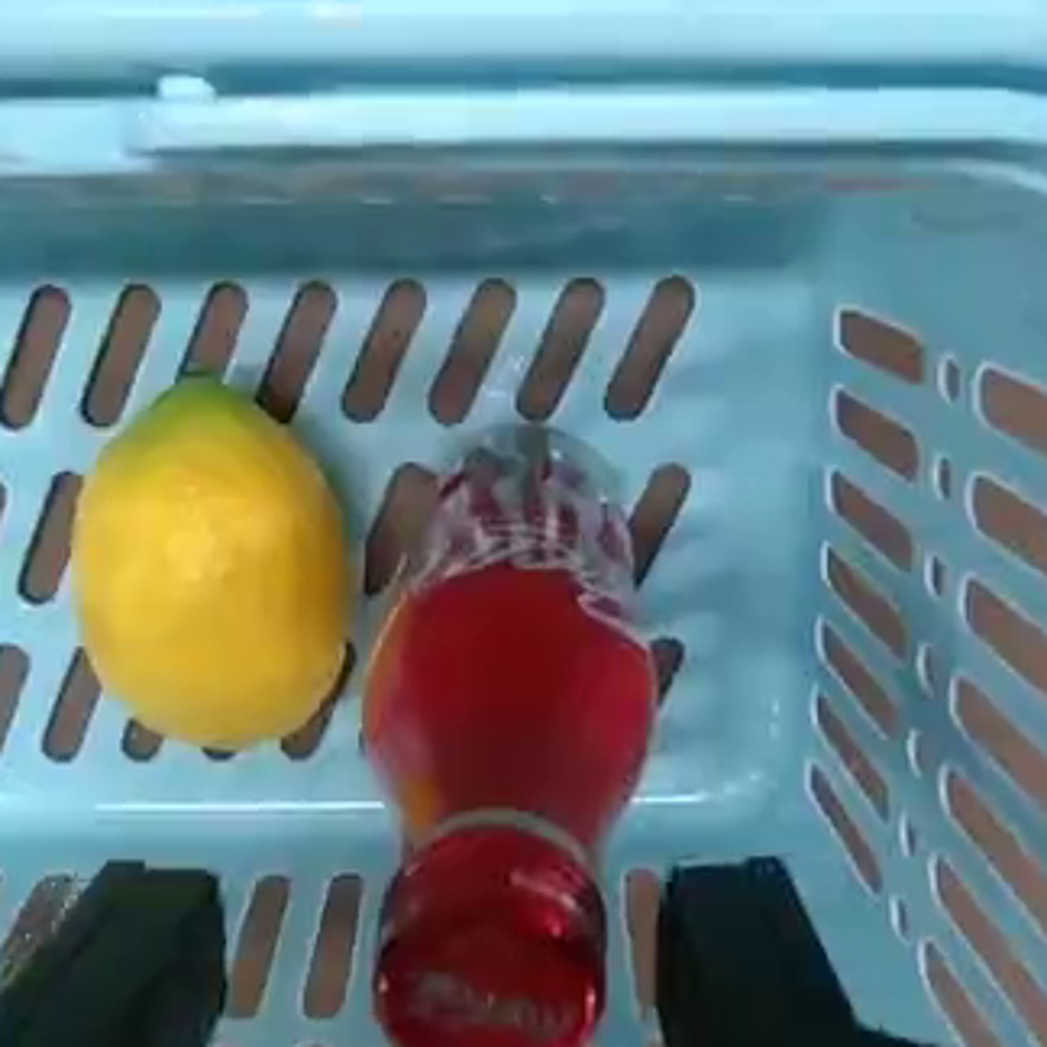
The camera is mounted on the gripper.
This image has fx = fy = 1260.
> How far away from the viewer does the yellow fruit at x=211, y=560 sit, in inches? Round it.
11 inches
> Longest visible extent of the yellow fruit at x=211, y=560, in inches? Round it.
3 inches
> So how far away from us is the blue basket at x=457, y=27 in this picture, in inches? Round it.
5 inches
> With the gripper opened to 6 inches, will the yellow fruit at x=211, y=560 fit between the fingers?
yes
